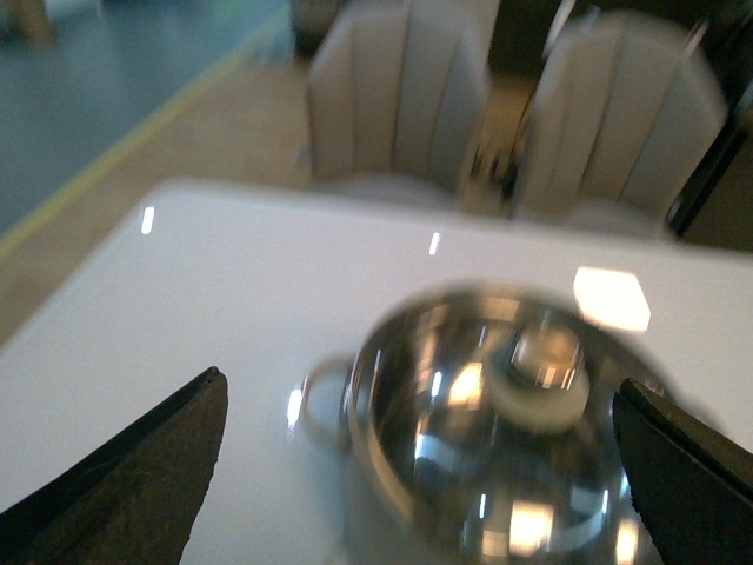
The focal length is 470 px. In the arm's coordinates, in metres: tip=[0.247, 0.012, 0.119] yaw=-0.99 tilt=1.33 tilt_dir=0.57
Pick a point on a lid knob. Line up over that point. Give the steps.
Lid knob: at (544, 358)
Spot straight below the gripper: below the image
Offset right in the image ≈ 0.107 m
Offset up in the image ≈ 0.123 m
Image right, in the arm's axes = (cos(yaw), sin(yaw)) = (cos(-0.99), sin(-0.99)) = (0.549, -0.836)
Image up, in the arm's axes = (-sin(yaw), cos(yaw)) = (0.836, 0.549)
Move = offset right × image right + offset up × image up = 0.107 × (0.549, -0.836) + 0.123 × (0.836, 0.549) = (0.162, -0.022) m
Goal = tip + move = (0.247, 0.012) + (0.162, -0.022) = (0.409, -0.010) m
Distance to move = √(0.162² + (-0.022)²) = 0.163 m
Lined up before the move (within 0.02 m)? 0.163 ≥ 0.02, so no
